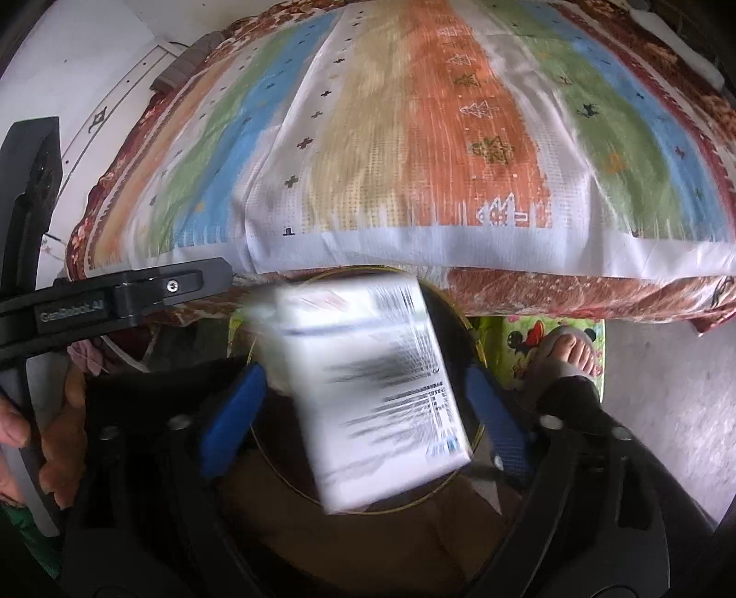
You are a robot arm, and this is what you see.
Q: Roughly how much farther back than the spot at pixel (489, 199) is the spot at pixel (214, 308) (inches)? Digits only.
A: 17.3
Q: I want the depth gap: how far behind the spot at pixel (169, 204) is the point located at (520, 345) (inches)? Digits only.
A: 3.0
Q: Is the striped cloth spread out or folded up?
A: Spread out
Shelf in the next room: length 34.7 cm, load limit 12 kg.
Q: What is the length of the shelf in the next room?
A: The shelf in the next room is 34.7 cm long.
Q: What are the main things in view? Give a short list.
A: Striped cloth, white printed packet or box, grippers, a hand, a foot, floor
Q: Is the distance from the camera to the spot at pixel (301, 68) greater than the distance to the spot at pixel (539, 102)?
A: Yes.
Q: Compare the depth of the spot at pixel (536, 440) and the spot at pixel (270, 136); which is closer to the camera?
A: spot at pixel (536, 440)
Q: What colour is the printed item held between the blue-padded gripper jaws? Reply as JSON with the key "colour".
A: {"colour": "white"}
